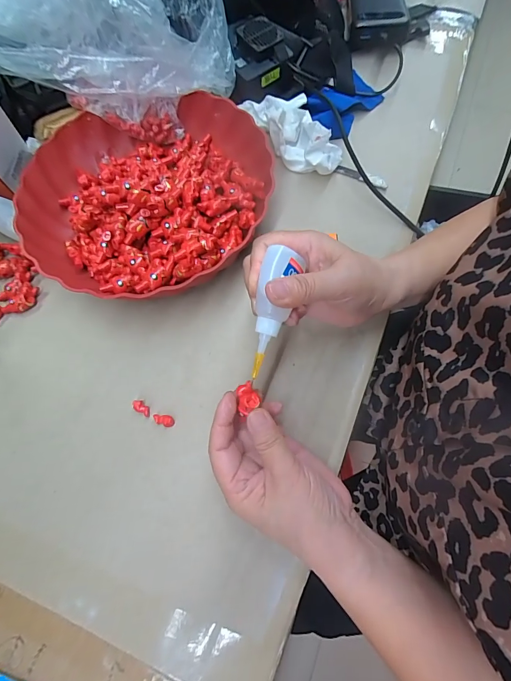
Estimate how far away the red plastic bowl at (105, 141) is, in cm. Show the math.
Edge pixels: (15, 195), (272, 195)
Real size ≈ 25.5 cm
Size in the image = 272 - 15 = 257 px
Focal length ≈ 350 px
Depth = focal length * real size / size in the image = 350 * 25.5 / 257 = 34.7 cm
